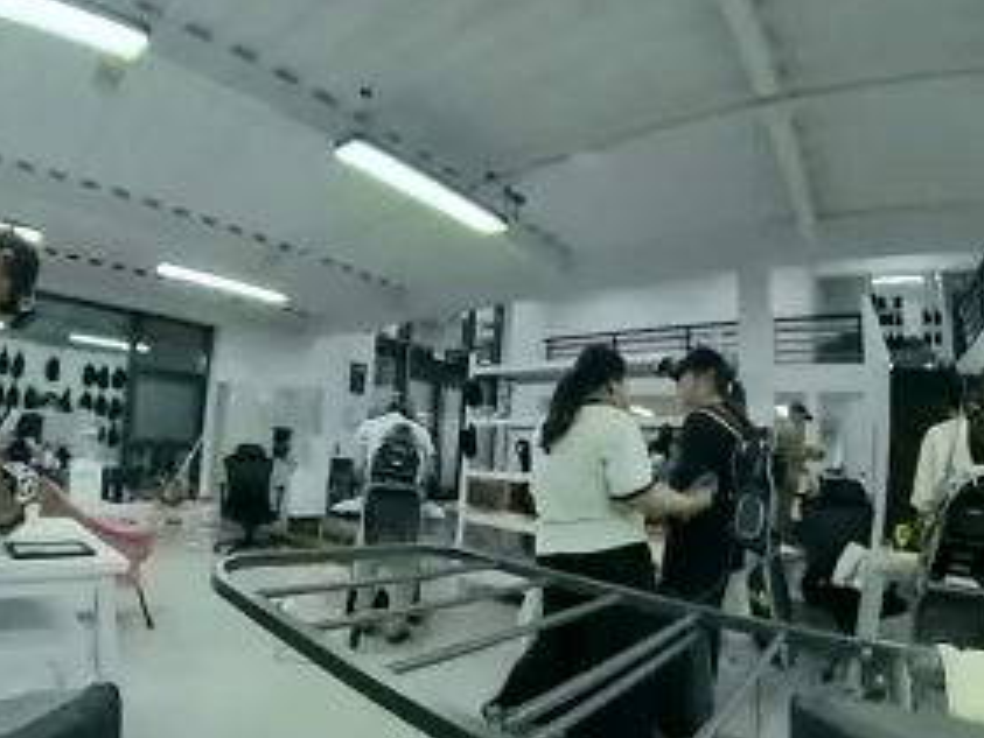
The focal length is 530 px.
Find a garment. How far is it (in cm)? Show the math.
Pixel: (597, 463)
Edge pixels: (593, 407), (593, 550)
Size in the image = 550 - 407 = 143 px
Physical size ~ 47.2 cm
Depth = focal length * physical size / size in the image = 530 * 47.2 / 143 = 174.9 cm
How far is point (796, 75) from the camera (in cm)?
185.7
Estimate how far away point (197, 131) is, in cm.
273.1
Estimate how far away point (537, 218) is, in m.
3.830
